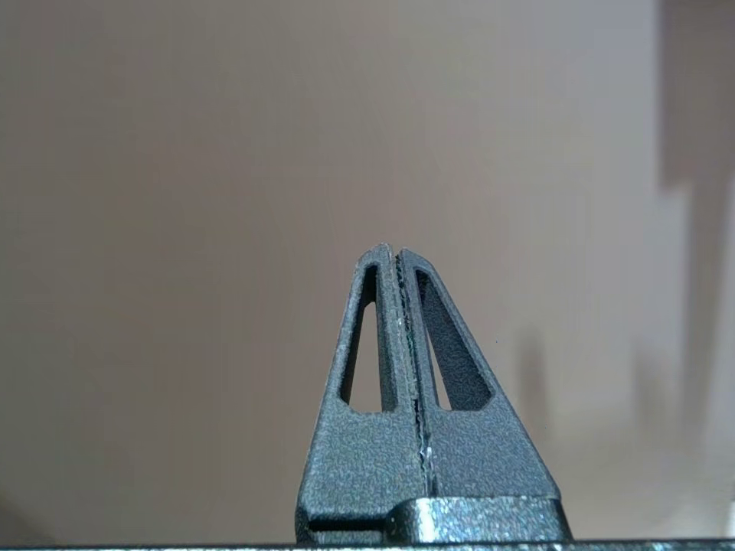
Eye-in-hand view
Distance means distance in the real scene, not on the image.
distance from pixel (19, 266) to pixel (81, 346) is roughly 0.103 m
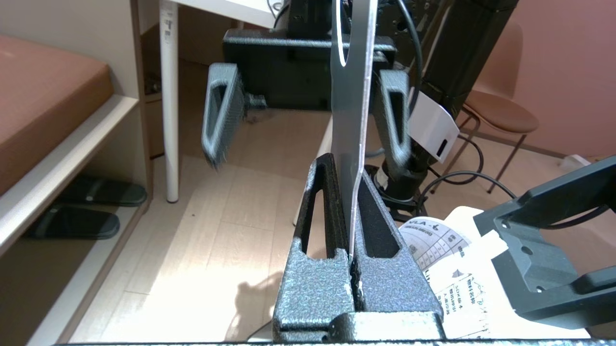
distance from pixel (303, 154) to pixel (234, 326) is roughly 0.870 m
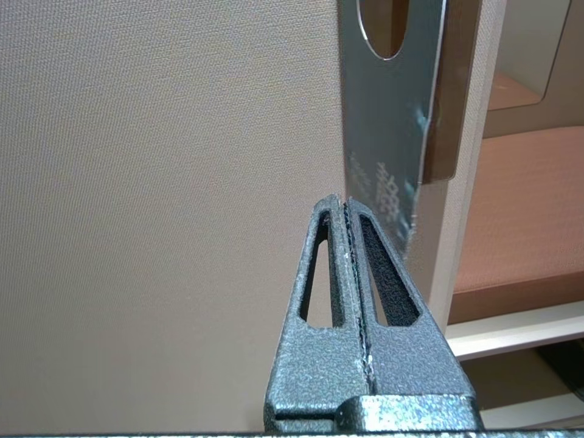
distance from pixel (444, 266) to pixel (550, 134) is roughly 0.784 m
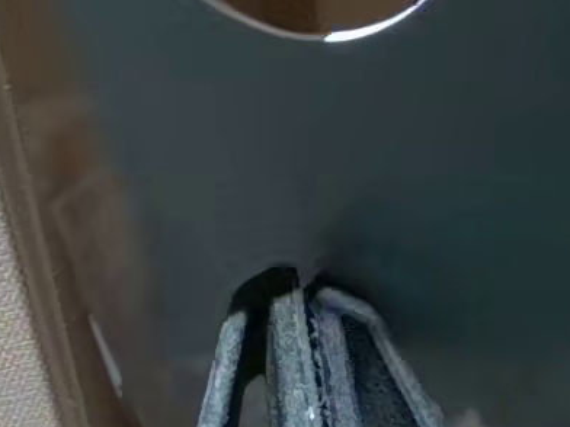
distance from pixel (32, 353) to pixel (41, 276) is roughly 0.022 m
